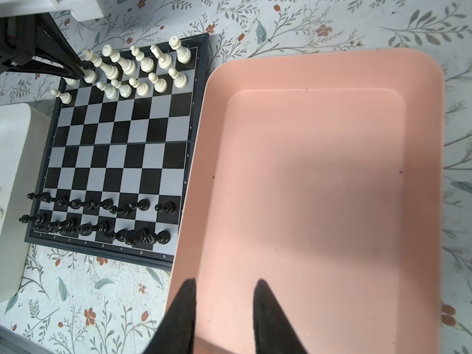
You're trying to reach the salmon-pink plastic tray near <314, 178>. Move left or right?
Right.
After going 20 cm forward, am I still short of the salmon-pink plastic tray near <314, 178>?
No.
